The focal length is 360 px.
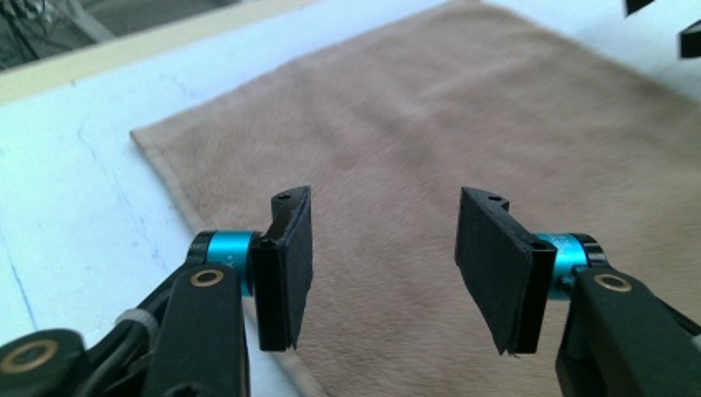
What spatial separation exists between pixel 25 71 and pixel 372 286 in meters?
0.30

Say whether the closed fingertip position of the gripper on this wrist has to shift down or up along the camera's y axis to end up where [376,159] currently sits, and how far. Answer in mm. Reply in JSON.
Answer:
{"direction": "up", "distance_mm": 32}

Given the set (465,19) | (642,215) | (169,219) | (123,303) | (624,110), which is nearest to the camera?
(123,303)

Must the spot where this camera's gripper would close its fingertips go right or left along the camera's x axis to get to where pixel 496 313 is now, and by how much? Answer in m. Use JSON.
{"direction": "right", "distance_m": 0.024}

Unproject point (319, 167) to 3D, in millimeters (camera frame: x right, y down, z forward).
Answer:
(-19, -18, 216)

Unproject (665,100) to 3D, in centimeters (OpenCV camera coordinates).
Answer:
(24.7, -7.7, 28.0)

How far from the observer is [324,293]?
16.8 cm

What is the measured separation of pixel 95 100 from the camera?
24.2 centimetres

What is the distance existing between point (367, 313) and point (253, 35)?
253mm

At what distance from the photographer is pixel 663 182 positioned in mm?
226

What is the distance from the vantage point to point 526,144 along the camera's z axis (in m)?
0.24

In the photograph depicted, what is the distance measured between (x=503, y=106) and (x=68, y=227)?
0.28m

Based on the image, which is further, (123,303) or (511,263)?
(123,303)

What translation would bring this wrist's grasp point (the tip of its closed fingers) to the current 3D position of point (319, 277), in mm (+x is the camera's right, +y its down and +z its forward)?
(-24, 30, 60)

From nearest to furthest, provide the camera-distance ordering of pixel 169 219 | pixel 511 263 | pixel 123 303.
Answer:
pixel 511 263, pixel 123 303, pixel 169 219

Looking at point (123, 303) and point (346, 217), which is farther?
point (346, 217)

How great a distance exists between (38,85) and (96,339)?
20.5 centimetres

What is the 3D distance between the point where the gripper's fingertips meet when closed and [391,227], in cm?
8.1

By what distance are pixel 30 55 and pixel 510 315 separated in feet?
5.25

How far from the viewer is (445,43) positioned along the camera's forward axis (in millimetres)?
313

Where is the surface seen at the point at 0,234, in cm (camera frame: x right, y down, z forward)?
(-17.4, 1.8, 17.7)

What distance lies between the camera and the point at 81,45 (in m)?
1.29

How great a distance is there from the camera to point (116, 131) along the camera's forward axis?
0.737ft

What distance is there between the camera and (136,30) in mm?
1367

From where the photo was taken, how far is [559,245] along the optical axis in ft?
0.26

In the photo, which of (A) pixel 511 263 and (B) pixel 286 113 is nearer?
(A) pixel 511 263

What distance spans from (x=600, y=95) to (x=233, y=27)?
0.31 metres
